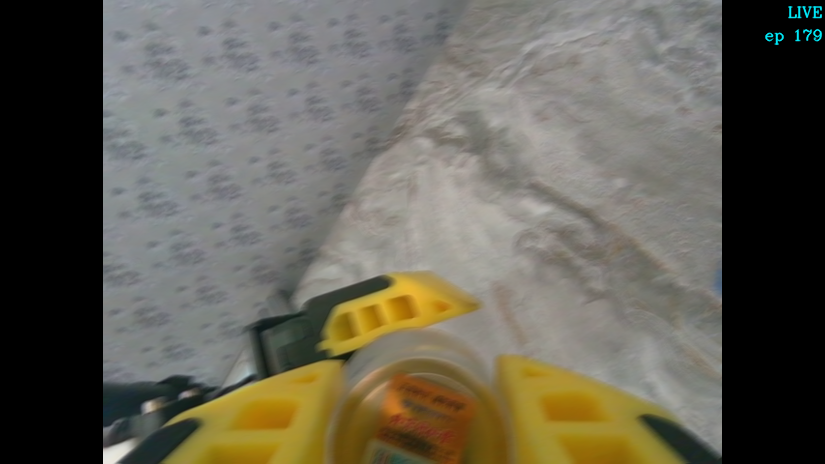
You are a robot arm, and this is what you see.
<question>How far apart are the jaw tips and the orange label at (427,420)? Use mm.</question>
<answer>19</answer>
